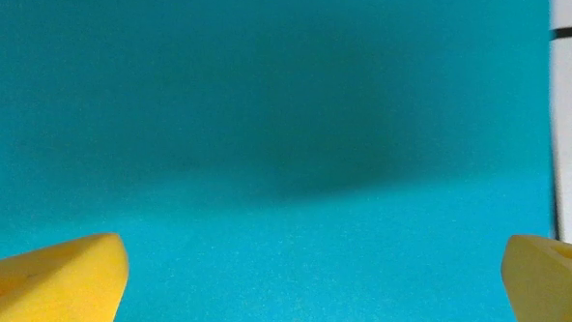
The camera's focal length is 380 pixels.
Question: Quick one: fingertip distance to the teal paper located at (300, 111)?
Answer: Roughly 5.0 centimeters.

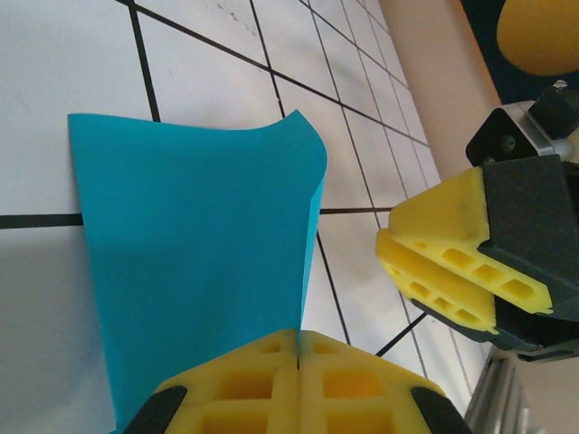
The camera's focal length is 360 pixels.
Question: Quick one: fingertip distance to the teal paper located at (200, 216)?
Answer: Roughly 7.6 centimeters.

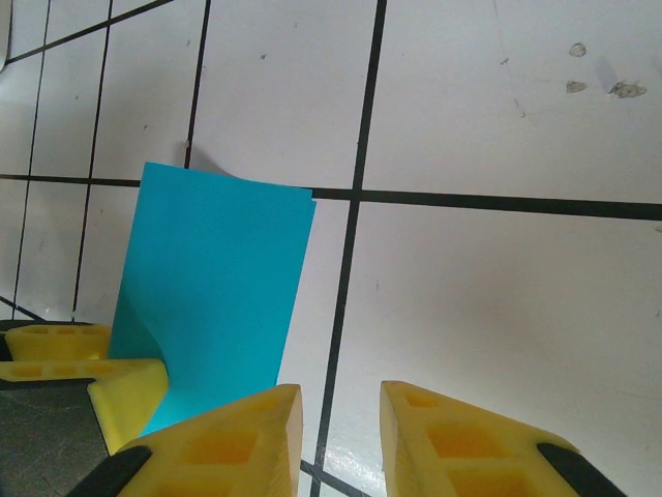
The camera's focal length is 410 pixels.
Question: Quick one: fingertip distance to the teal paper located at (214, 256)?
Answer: Roughly 10.2 centimeters.

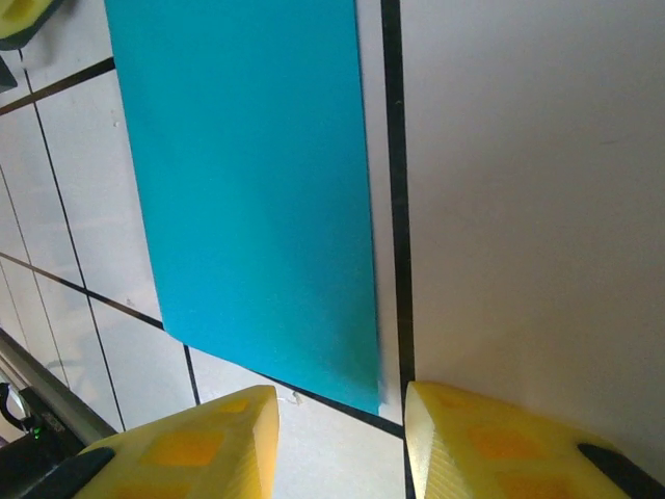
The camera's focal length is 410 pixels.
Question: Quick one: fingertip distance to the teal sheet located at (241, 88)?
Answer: Roughly 8.0 centimeters.

